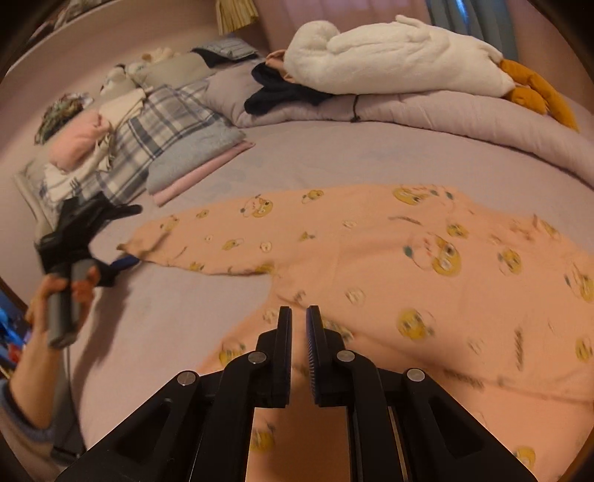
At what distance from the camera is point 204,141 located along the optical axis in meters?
0.465

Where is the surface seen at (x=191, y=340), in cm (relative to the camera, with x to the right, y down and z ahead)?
(-10.5, 8.4, 20.1)

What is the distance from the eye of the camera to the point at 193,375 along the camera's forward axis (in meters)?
0.065

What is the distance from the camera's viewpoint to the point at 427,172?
0.869ft

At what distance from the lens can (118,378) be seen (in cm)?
18.7

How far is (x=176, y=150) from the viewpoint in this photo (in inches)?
18.91

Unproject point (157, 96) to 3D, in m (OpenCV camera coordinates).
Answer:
(-0.492, -0.571, 0.551)

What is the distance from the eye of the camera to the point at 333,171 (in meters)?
0.327

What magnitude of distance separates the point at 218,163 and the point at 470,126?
20.58 inches

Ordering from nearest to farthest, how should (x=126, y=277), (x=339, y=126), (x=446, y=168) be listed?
(x=446, y=168)
(x=126, y=277)
(x=339, y=126)

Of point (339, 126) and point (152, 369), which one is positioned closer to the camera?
point (152, 369)

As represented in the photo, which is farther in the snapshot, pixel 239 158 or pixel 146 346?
pixel 239 158

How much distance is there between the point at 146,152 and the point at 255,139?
0.347 metres

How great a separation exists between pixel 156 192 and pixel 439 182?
0.545 meters

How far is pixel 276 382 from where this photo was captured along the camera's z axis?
0.224 ft

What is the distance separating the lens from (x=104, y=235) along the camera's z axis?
49.9cm

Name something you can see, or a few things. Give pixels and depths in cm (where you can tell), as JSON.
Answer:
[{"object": "peach garment", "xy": [390, 267]}, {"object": "bed", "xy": [334, 156], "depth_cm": 36.0}]

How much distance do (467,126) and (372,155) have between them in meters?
0.212
